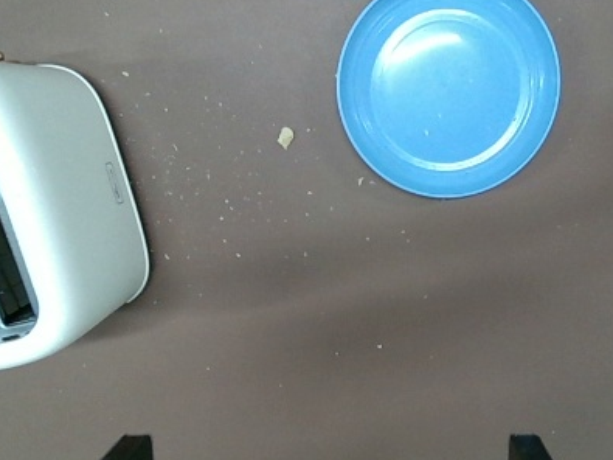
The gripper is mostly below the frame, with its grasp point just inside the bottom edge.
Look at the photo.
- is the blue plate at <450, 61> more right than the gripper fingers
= Yes
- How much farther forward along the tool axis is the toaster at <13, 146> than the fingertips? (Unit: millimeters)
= 254
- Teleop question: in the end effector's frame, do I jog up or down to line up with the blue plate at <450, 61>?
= up
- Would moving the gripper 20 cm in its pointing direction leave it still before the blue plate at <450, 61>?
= Yes
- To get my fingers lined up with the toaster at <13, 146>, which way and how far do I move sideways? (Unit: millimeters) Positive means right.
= -236
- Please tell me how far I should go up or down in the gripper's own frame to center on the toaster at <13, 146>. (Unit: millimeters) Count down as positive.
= -90
